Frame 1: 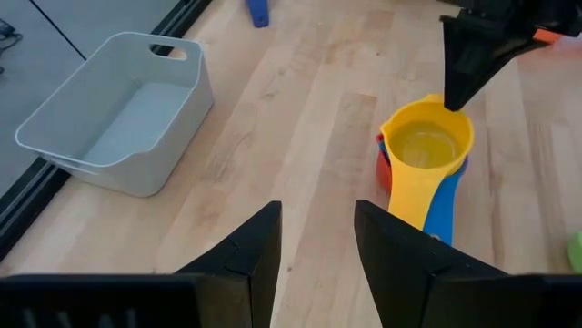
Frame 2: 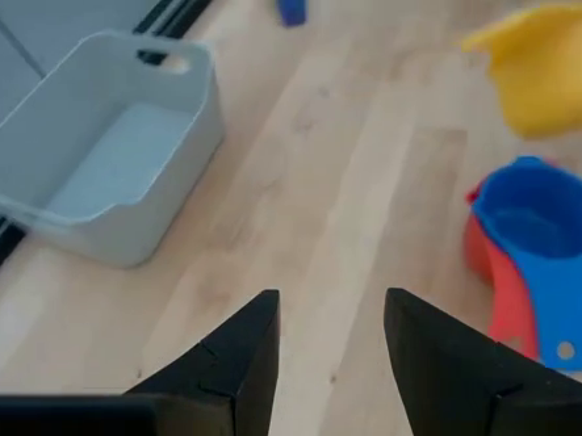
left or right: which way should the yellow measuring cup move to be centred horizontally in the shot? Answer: left
